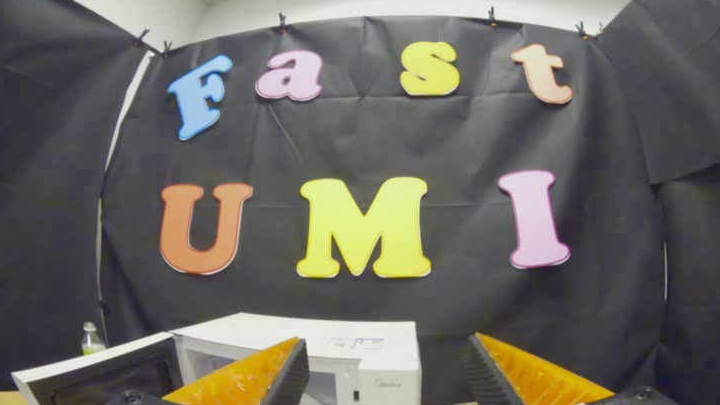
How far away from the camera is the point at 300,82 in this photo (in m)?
0.994

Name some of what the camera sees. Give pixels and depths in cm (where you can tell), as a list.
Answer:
- microwave (387, 369): 35.5 cm
- door (97, 379)

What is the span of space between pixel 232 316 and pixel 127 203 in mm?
632

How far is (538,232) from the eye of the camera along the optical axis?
763mm

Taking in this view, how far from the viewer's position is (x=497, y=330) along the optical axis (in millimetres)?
713

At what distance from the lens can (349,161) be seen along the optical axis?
2.991 feet

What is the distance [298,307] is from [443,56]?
3.276ft

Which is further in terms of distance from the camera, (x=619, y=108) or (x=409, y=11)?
(x=409, y=11)

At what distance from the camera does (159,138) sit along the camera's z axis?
3.186 ft

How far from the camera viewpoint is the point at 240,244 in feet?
2.808

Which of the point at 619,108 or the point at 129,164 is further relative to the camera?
the point at 129,164

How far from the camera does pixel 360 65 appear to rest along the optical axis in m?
0.986

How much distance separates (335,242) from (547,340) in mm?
659

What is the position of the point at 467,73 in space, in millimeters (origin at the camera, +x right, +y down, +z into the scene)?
(350, -489, 948)

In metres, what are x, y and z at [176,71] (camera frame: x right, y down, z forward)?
(-0.751, -0.612, 1.056)

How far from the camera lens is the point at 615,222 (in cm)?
72.5

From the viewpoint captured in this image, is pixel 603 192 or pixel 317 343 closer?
pixel 317 343

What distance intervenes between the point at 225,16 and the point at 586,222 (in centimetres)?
227.9
